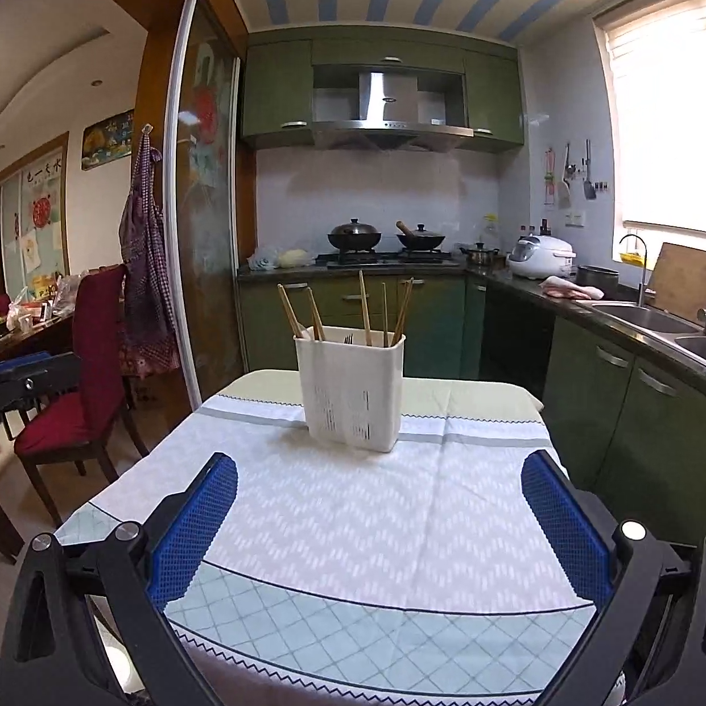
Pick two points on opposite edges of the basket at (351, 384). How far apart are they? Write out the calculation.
True span: about 14.0 cm
Edges: (301, 386), (401, 392)
Span in pixels = sqrt((401 - 301)^2 + (392 - 386)^2) = 100 px
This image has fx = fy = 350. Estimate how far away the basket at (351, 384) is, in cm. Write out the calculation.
Distance = focal length * true span / span in pixels = 350 * 14.0 / 100 = 49.0 cm
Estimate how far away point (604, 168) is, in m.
1.258
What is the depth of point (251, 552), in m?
0.309
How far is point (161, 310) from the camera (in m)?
1.189
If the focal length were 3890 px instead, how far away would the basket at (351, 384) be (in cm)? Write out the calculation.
Distance = focal length * true span / span in pixels = 3890 * 14.0 / 100 = 544.6 cm
